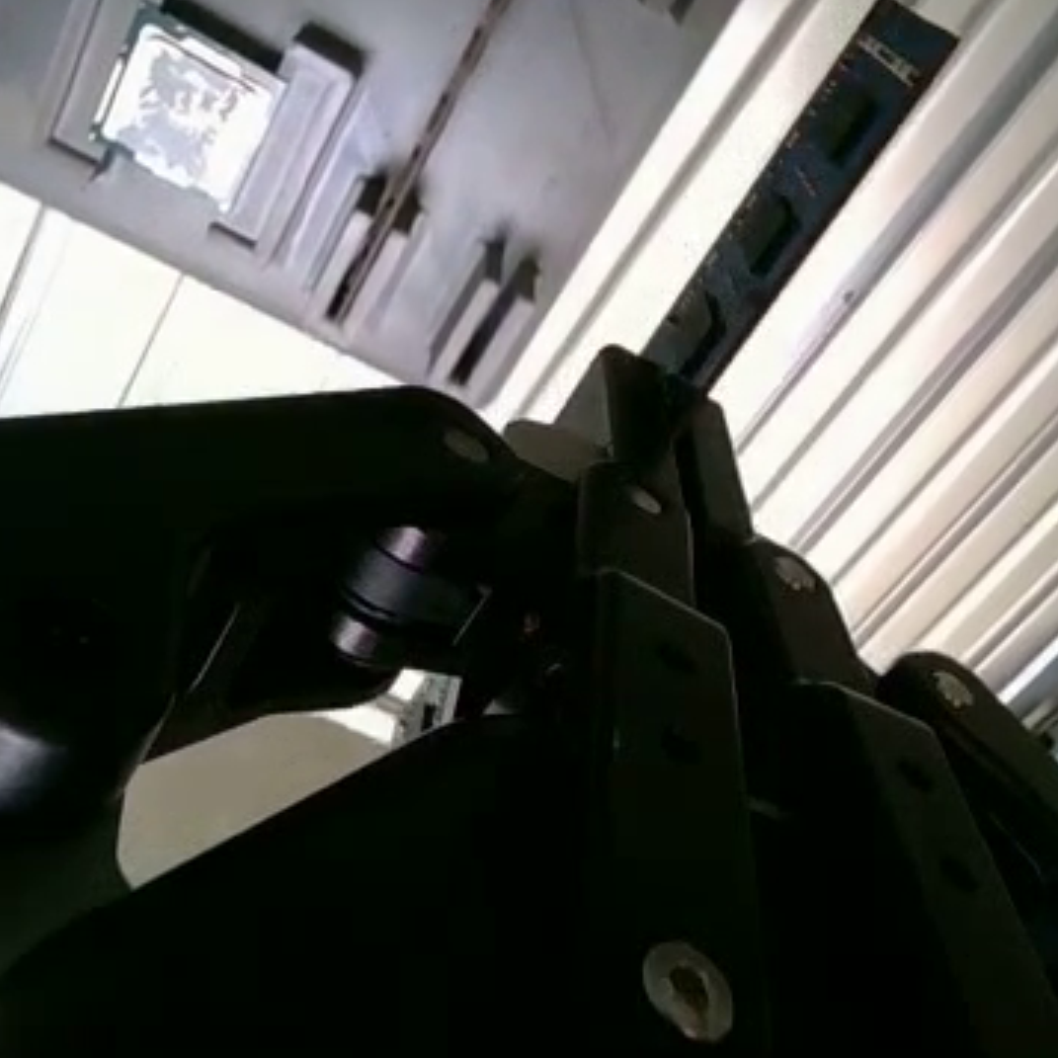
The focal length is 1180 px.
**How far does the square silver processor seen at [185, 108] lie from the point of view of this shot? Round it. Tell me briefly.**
The camera sees the square silver processor seen at [185, 108] at a depth of 0.28 m.

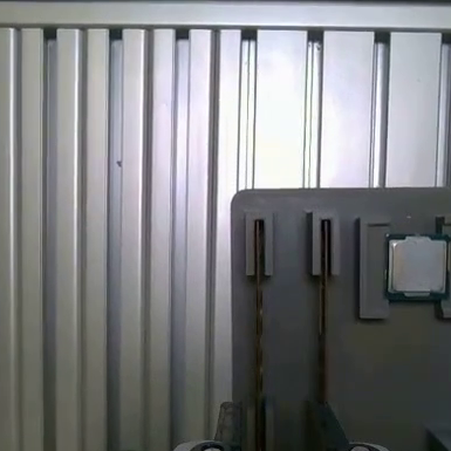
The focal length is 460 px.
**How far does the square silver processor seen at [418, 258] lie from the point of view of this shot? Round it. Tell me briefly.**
The camera sees the square silver processor seen at [418, 258] at a depth of 0.26 m.

